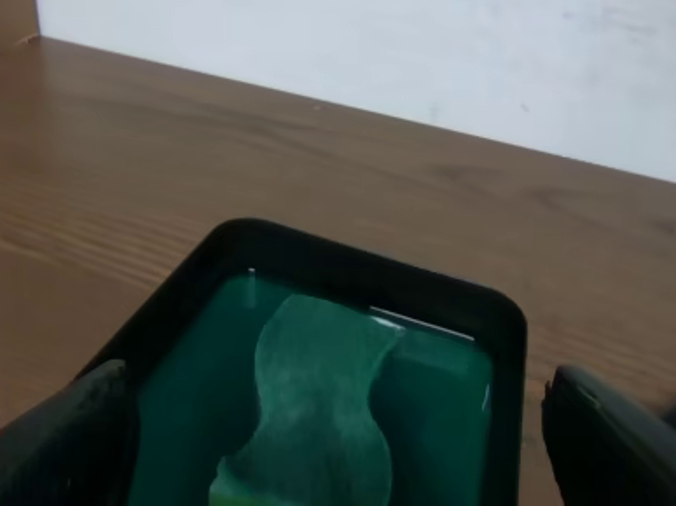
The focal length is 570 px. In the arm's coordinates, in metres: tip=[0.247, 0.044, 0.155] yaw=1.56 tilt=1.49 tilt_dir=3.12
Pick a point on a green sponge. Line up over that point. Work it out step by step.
Green sponge: pixel (313, 459)
Spot straight below the gripper: below the image
Gap right in the image ~ 0.008 m
Gap up in the image ~ 0.080 m
Image right, in the arm's axes = (cos(yaw), sin(yaw)) = (cos(1.56), sin(1.56)) = (0.011, 1.000)
Image up, in the arm's axes = (-sin(yaw), cos(yaw)) = (-1.000, 0.011)
Move = gap right * image right + gap up * image up = 0.008 * (0.011, 1.000) + 0.080 * (-1.000, 0.011) = (-0.080, 0.009) m
Goal = tip + move = (0.247, 0.044) + (-0.080, 0.009) = (0.167, 0.053) m
Distance to move = sqrt((-0.080)**2 + 0.009**2) = 0.081 m
Lined up before the move (within 0.02 m)? 0.081 >= 0.02, so no
